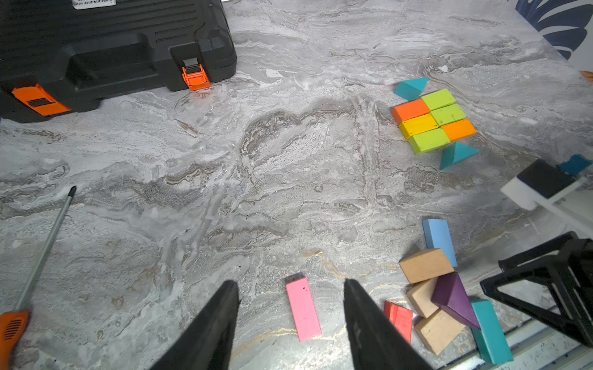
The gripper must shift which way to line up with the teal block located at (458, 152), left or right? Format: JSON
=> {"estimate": "right"}
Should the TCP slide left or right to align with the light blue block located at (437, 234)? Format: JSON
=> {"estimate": "right"}
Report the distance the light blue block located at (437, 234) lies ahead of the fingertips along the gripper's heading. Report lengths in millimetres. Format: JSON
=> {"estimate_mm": 165}
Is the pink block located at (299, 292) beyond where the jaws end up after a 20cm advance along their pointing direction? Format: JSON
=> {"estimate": false}
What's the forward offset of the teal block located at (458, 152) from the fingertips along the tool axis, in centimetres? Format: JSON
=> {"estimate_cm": 24.7}
